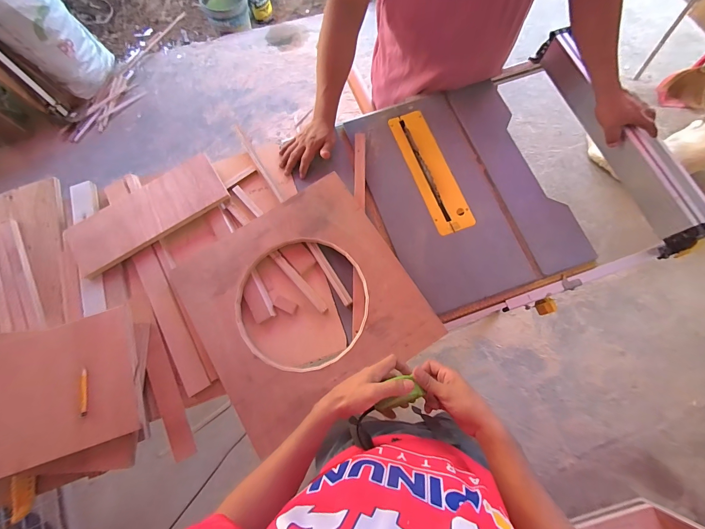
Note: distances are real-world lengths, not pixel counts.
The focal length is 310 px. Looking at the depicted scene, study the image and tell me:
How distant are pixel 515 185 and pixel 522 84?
5.504 ft

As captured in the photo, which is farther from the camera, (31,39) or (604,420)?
(31,39)

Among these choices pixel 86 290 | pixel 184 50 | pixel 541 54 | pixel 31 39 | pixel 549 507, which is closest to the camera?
pixel 549 507

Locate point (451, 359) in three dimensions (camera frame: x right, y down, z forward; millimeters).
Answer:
(461, 444, 1469)

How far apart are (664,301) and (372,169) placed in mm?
1550

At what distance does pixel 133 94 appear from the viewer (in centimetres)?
201.5

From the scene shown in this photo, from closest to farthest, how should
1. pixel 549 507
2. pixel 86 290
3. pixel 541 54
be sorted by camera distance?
pixel 549 507
pixel 86 290
pixel 541 54

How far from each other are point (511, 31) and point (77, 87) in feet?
7.921

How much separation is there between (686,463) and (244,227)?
1881 mm

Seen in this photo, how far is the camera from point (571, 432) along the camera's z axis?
126.1cm

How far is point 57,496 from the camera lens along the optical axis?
3.665ft

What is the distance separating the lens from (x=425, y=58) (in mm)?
786

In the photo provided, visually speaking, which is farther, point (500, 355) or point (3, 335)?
point (500, 355)

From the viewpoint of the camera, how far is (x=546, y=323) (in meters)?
1.467

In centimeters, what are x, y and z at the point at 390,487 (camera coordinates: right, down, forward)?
(4.3, 25.1, 35.4)

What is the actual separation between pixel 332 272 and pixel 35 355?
2.063 ft

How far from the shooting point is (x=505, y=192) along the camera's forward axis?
2.527 ft

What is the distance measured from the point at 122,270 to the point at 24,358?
0.245 meters

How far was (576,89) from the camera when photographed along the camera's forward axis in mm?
820

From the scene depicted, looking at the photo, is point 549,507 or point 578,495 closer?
point 549,507

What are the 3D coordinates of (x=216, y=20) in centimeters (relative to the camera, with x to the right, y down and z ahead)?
(-93.0, -166.9, 214.3)

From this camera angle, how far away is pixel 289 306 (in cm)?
70.7

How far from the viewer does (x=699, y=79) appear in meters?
1.779
